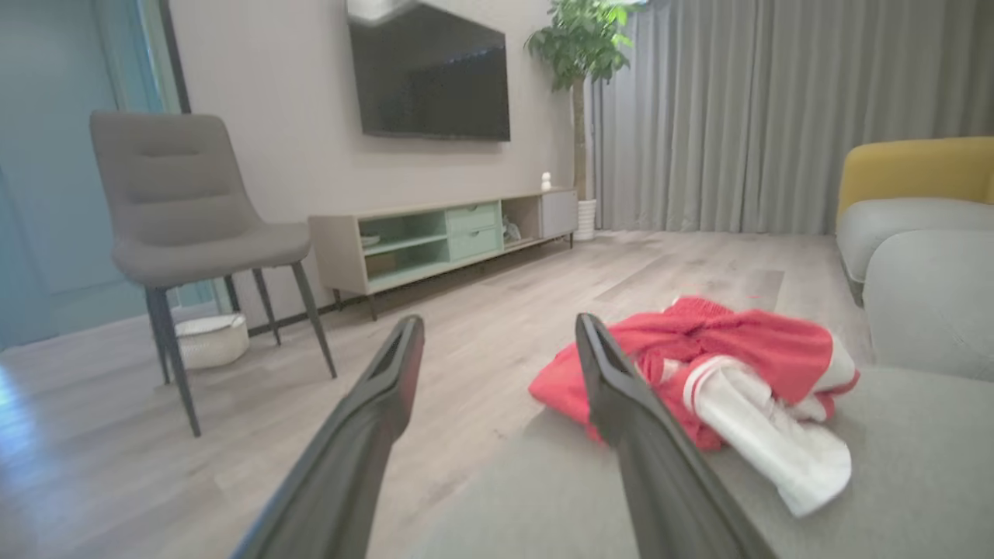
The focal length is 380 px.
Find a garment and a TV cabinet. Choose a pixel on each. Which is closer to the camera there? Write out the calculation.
Garment: pixel (722, 377), depth ≈ 28.1 cm
TV cabinet: pixel (443, 237), depth ≈ 205.5 cm
Compare the depths: 28.1 < 205.5
Answer: garment
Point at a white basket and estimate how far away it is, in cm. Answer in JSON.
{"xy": [209, 339], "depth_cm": 139.7}
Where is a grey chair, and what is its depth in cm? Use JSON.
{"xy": [187, 217], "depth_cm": 119.7}
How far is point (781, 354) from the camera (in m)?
0.287
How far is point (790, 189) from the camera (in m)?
2.982
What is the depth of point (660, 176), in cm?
356.1
